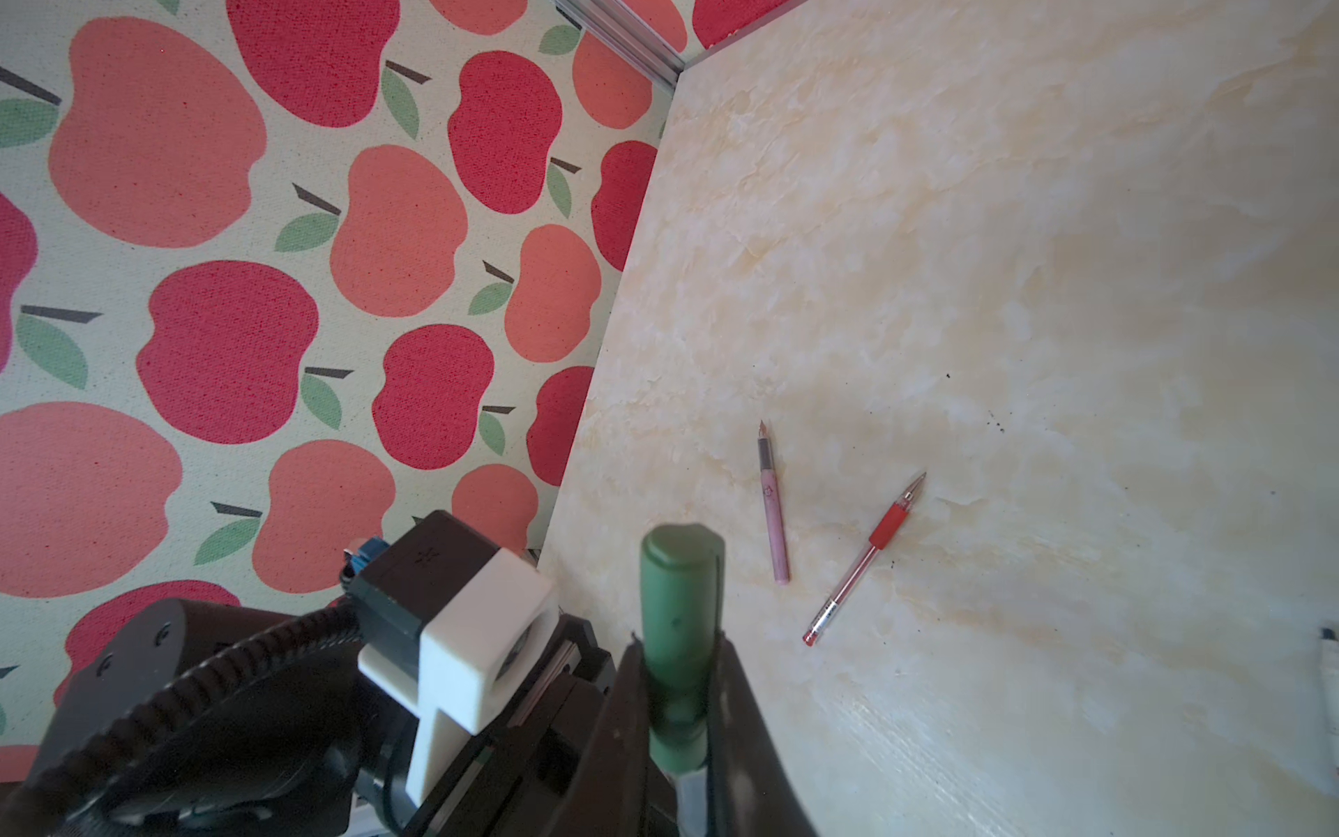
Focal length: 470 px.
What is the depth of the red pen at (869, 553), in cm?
31.2
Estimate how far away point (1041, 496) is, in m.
0.249
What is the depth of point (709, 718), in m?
0.077
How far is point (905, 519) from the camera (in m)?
0.300
